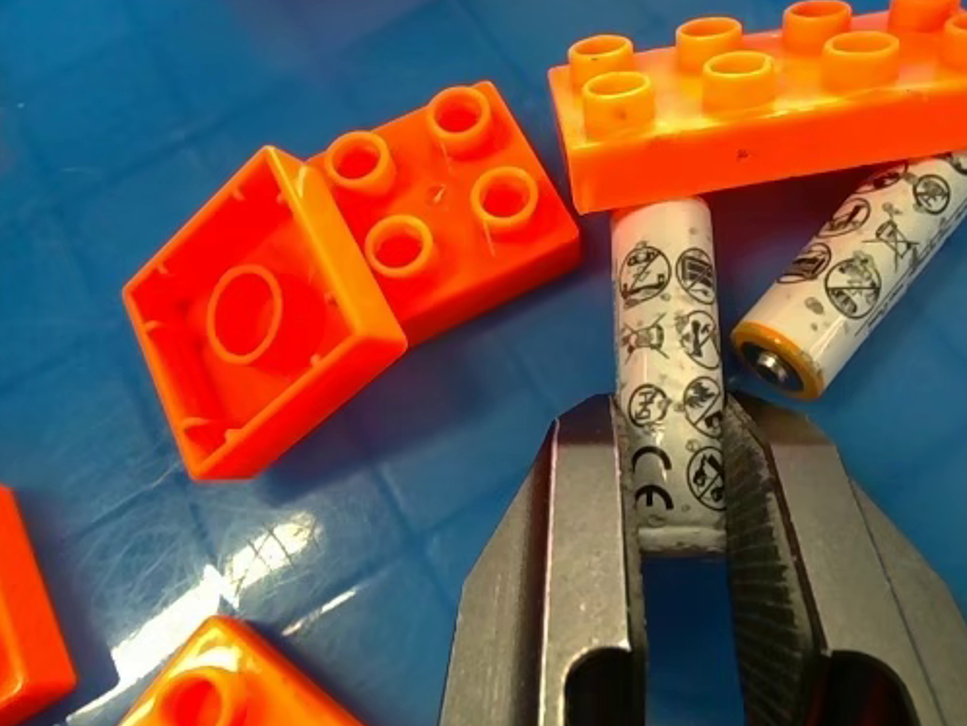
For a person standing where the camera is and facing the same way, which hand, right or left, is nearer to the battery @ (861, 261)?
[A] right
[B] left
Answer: A
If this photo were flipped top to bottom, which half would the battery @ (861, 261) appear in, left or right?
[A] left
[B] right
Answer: B
